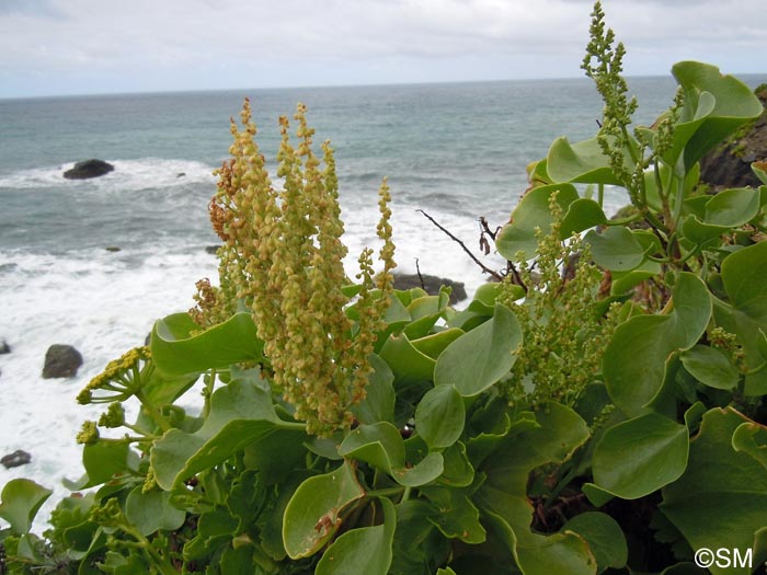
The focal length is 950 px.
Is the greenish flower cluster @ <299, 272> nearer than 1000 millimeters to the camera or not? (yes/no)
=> yes
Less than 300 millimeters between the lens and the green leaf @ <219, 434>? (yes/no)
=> no
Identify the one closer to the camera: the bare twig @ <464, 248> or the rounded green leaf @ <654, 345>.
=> the rounded green leaf
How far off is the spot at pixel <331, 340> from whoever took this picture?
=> about 692 millimeters
